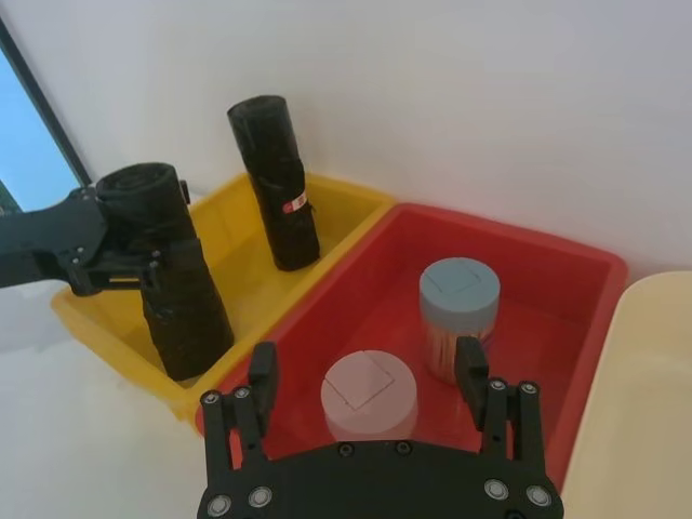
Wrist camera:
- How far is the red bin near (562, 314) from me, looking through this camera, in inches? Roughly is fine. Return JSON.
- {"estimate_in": 13}
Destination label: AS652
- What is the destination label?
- AS652
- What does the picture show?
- A gripper is over a red bin holding two lidded containers, beside a yellow bin with two black rolls, one of them held by another gripper, and a cream bin.
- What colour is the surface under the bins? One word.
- White
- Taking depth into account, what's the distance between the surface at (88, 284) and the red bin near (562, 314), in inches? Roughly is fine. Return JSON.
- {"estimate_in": 13}
